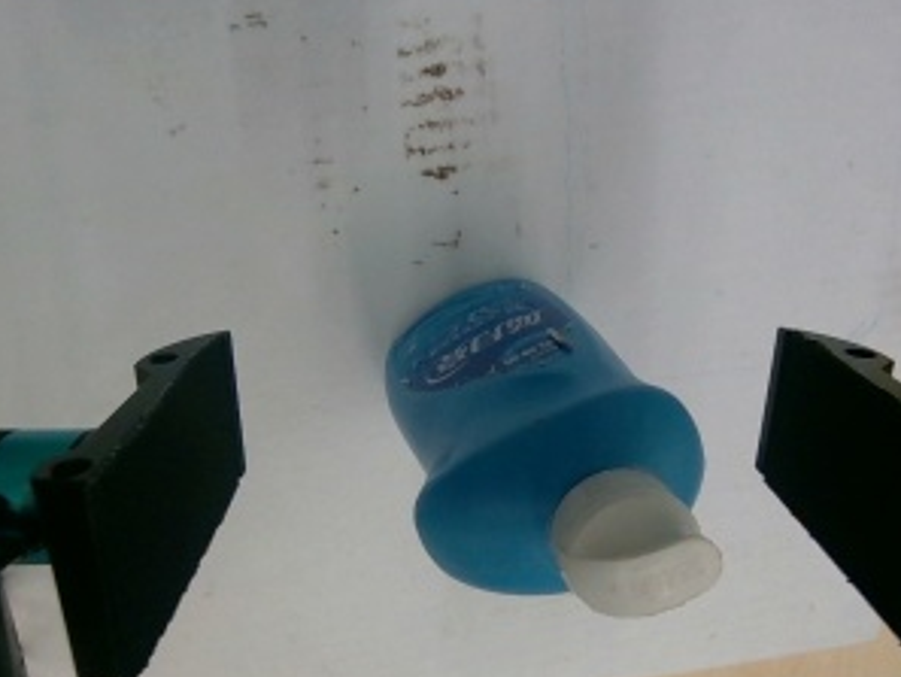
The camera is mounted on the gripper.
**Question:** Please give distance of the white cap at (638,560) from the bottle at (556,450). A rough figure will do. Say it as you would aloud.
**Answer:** Thirty-five millimetres.

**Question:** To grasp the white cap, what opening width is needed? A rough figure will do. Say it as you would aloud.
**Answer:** Thirty-two millimetres.

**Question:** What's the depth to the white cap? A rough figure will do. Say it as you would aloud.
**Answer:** One hundred forty millimetres.

